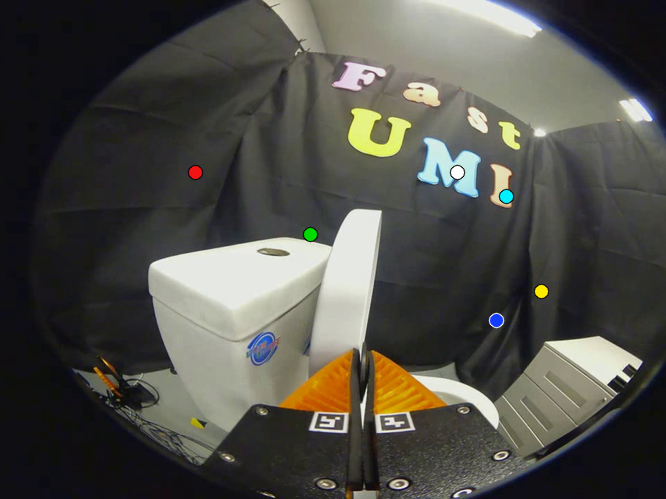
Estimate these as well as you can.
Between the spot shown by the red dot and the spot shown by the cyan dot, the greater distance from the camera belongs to the spot shown by the cyan dot.
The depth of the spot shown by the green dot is 98.7 cm.
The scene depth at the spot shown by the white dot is 100.9 cm.
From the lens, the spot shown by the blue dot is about 93.8 cm away.
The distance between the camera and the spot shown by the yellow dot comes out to 75.9 cm.
